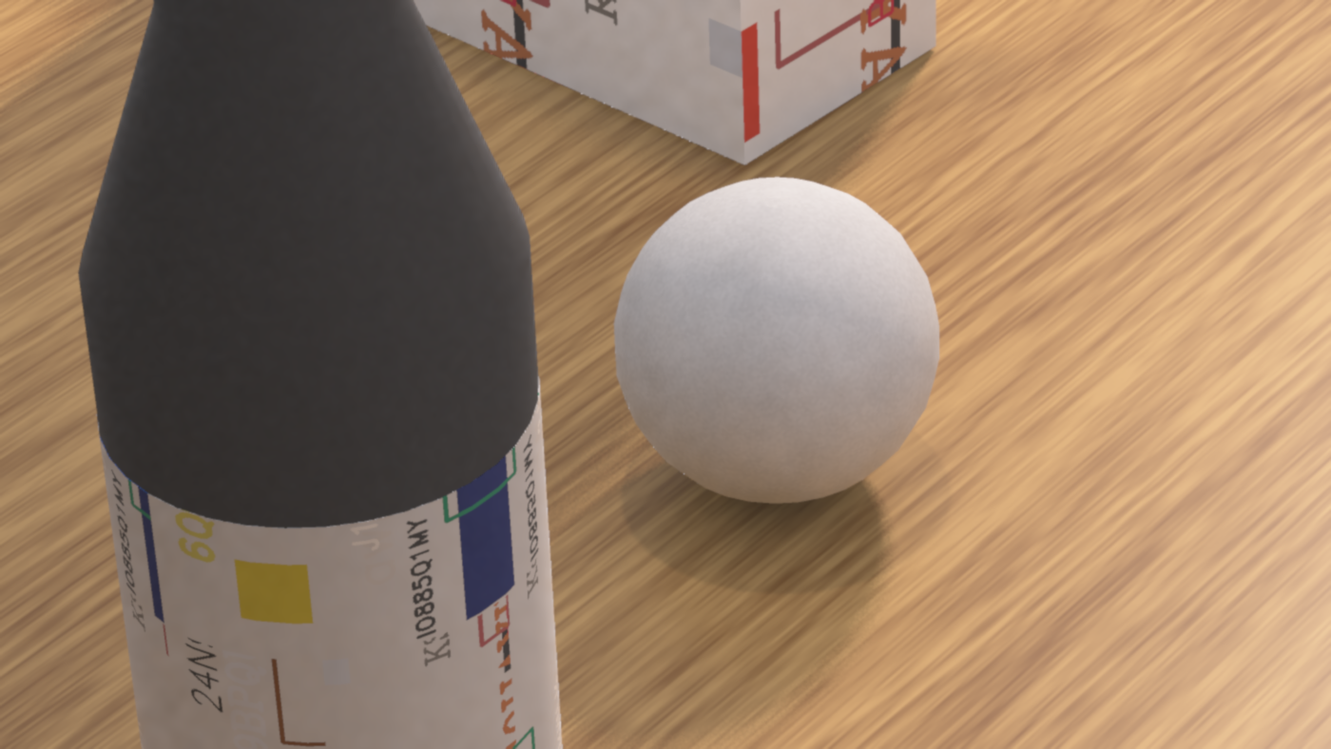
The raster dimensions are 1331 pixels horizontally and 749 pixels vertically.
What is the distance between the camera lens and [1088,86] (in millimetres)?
858

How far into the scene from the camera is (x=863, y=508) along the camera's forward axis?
29.22 inches

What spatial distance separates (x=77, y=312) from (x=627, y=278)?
12.6 centimetres

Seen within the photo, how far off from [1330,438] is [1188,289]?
0.05 meters

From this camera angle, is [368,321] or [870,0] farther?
[870,0]

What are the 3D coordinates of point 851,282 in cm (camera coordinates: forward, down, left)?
(71.2, -1.5, -3.1)

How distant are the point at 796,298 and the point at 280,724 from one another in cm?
16.9

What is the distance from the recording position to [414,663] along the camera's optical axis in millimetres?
565

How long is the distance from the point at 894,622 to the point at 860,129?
0.528 ft

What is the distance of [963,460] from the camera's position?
29.64 inches

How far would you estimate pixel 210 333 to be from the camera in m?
0.54

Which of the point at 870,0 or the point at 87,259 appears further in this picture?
the point at 870,0

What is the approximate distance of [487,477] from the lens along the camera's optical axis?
0.56m

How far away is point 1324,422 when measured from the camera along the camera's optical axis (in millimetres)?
759

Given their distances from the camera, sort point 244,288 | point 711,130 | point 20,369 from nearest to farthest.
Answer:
point 244,288 → point 20,369 → point 711,130

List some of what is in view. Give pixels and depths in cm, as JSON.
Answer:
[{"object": "ball", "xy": [776, 340], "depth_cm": 70.7}]

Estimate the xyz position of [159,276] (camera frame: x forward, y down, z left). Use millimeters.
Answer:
(538, -13, 65)

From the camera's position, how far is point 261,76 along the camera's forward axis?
20.71 inches
